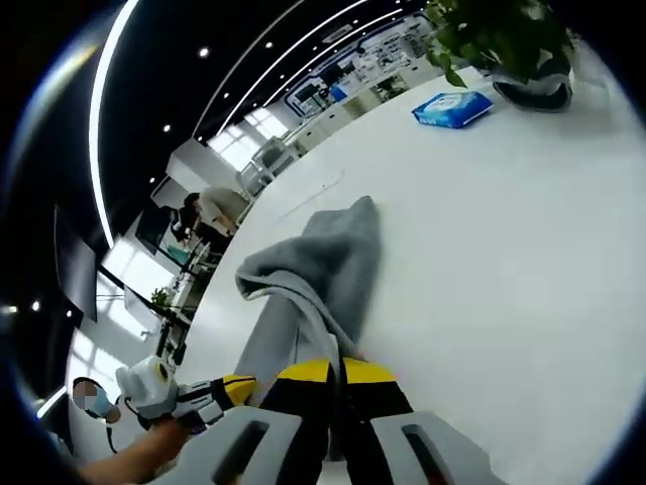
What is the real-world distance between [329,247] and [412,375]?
16.1 cm

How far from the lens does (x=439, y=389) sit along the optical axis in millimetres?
117

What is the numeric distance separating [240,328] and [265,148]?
8.966 feet

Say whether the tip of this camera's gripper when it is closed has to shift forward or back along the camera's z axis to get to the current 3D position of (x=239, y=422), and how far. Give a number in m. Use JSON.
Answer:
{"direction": "back", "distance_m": 0.079}

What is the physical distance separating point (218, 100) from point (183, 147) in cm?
129.9

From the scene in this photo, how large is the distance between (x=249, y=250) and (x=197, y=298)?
1906 mm

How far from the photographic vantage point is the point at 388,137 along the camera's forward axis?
1.491 feet

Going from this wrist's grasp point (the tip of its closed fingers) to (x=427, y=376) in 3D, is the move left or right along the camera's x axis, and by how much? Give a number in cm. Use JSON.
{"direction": "right", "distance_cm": 5.8}

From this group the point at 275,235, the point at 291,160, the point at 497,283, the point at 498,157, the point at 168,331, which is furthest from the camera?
the point at 291,160

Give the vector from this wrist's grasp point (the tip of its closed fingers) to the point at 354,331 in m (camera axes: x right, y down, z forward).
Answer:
(0.010, 0.016, 0.075)

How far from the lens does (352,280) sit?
0.23 metres

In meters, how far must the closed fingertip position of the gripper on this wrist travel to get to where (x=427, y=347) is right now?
0.07

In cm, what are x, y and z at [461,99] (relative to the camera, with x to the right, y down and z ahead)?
(24.2, -30.2, 26.2)

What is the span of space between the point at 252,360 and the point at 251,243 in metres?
0.49

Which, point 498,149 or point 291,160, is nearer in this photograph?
point 498,149

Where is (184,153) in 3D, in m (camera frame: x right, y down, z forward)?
(-3.036, -2.170, 3.164)

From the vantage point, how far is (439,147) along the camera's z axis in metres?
0.29

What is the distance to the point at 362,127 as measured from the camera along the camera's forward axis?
2.205 feet

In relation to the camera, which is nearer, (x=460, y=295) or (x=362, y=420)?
(x=362, y=420)

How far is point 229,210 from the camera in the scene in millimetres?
1965

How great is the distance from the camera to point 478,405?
0.09m

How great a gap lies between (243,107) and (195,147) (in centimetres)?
238.2

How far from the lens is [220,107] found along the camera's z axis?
354.8 centimetres

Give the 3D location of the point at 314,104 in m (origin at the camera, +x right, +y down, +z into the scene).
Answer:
(-0.505, -4.152, 4.612)

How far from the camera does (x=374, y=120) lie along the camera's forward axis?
63.9cm

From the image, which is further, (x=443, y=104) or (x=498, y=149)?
(x=443, y=104)

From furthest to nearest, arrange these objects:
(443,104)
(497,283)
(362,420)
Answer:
1. (443,104)
2. (497,283)
3. (362,420)
